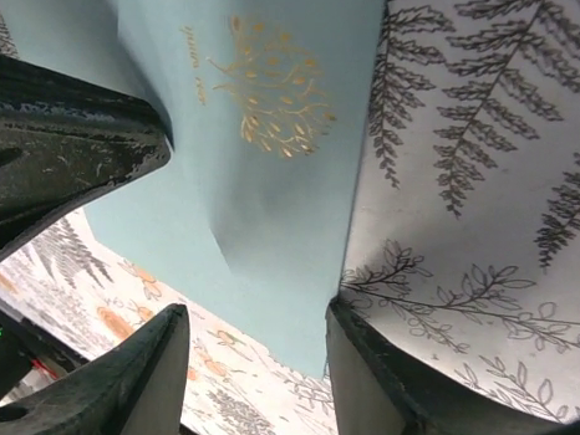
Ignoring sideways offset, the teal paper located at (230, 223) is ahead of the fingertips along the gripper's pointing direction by 0.020 m.
